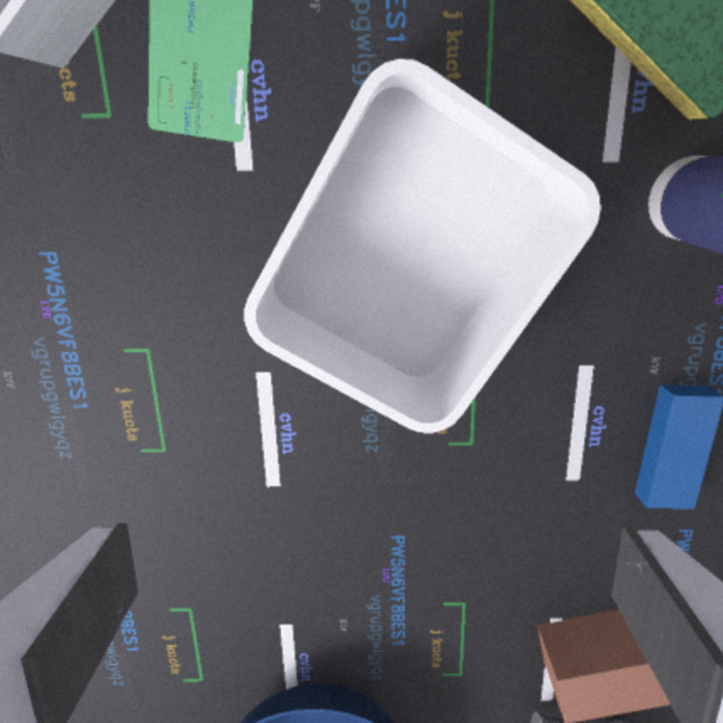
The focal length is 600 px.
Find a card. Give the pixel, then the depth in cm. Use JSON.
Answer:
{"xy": [198, 46], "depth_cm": 33.3}

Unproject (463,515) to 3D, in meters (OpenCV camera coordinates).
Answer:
(0.075, 0.114, 0.436)

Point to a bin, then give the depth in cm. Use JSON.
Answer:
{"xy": [419, 249], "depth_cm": 36.7}

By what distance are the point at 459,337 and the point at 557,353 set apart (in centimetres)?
6.8

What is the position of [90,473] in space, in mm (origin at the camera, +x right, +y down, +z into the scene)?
(-192, 80, 425)

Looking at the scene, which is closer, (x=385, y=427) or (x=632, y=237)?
(x=632, y=237)

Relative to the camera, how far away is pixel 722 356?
0.39 meters

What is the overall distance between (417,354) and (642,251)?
6.02 inches

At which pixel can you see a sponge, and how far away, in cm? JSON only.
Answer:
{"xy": [689, 2], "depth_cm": 30.1}

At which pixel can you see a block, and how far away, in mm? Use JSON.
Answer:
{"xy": [678, 446], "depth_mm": 395}

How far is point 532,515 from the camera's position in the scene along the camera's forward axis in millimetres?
436

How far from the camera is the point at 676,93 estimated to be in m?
0.33

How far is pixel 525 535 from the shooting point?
44.2 cm

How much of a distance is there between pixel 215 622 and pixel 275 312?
0.27 metres

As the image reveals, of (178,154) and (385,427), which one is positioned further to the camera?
(385,427)

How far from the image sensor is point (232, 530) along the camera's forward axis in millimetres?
441

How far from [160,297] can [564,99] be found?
0.27 m

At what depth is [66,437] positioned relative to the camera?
0.41m

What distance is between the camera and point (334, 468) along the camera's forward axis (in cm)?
42.3

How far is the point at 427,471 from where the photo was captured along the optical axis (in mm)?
423
